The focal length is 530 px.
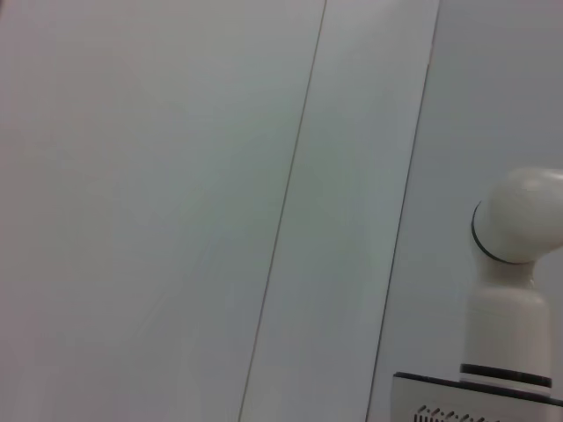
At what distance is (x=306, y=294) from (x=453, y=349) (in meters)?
0.314

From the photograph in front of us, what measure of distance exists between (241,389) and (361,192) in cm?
35.9

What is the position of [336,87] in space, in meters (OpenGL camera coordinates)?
(0.085, 0.177, -0.750)

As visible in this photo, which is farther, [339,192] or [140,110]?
[339,192]

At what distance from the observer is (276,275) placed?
0.681 m

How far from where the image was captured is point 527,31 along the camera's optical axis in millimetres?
902

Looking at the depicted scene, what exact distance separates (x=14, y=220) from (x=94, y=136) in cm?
9.5

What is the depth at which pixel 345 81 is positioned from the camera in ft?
2.517

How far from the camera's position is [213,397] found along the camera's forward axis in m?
0.605

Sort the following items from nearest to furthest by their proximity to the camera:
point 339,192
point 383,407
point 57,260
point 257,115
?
point 57,260
point 257,115
point 339,192
point 383,407

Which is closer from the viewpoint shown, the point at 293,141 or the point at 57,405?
the point at 57,405

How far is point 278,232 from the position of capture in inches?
26.57

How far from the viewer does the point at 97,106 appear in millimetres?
455

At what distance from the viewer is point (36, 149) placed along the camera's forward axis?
0.418 metres

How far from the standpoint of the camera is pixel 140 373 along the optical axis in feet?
1.703

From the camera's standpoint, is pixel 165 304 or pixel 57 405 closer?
pixel 57 405

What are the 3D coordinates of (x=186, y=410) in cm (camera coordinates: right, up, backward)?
(-9.5, -20.9, -57.3)

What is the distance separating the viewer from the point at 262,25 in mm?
612

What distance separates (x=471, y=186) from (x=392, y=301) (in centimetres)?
23.8

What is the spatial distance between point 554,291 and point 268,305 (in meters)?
0.464

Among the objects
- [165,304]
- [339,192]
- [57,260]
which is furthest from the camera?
[339,192]

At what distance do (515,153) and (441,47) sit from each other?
23.8cm

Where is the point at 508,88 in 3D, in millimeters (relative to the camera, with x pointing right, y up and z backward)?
(387, 209, -899)
